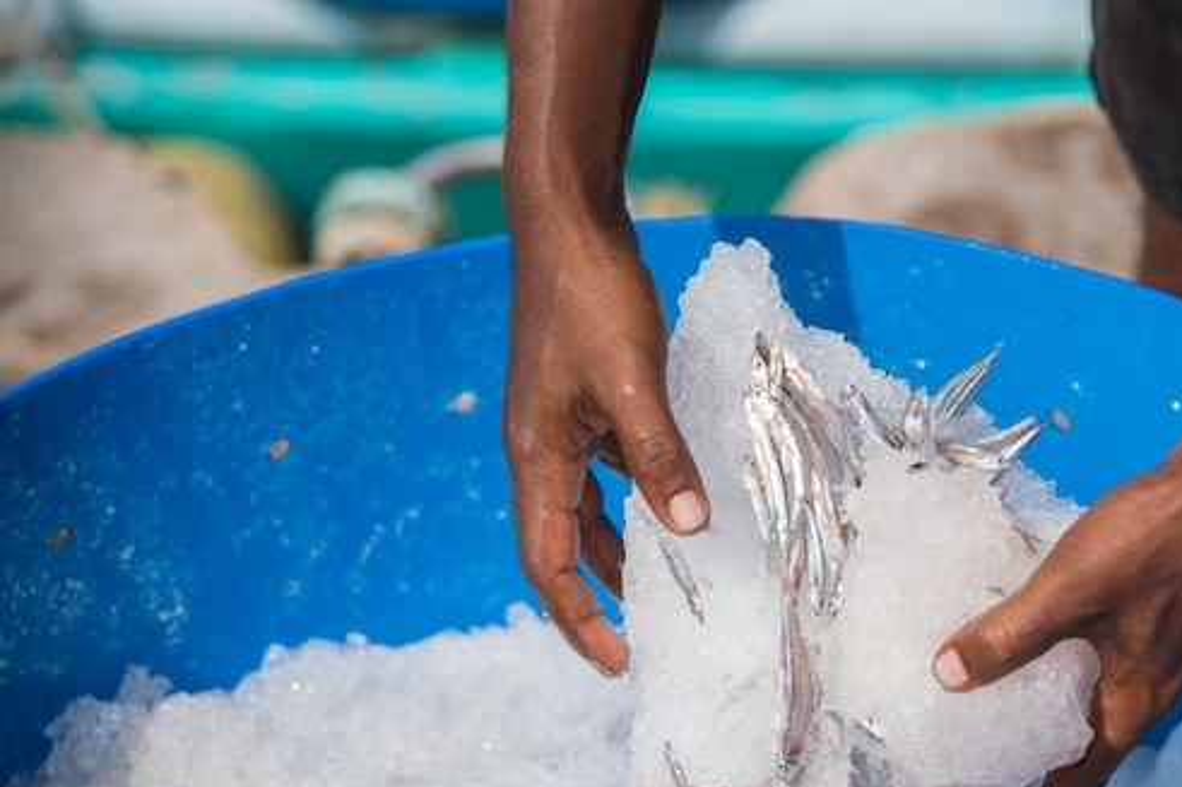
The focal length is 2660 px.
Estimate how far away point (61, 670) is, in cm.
132.4
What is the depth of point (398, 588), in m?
1.453
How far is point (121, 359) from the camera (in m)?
1.310
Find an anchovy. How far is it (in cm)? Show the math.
Position in the image: (795, 687)
Opposite edges: (790, 598), (795, 761)
Size in pixels = √((795 − 790)² + (761 − 598)²) = 163 px
True size ≈ 6.6 cm
Distance from the camera = focal length × true size ÷ size in pixels = 2660 × 6.6 ÷ 163 = 107.7 cm
